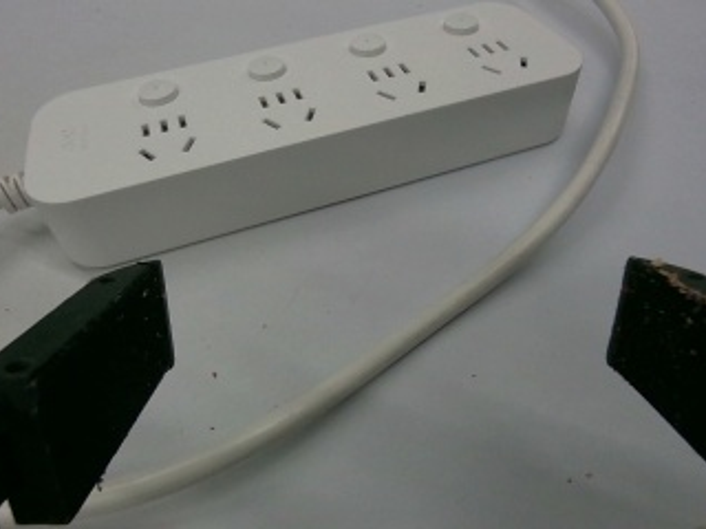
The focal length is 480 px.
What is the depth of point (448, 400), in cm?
13.0
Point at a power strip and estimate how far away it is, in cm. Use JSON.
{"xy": [305, 122], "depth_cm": 16.3}
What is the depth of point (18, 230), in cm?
18.0
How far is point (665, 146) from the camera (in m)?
0.194
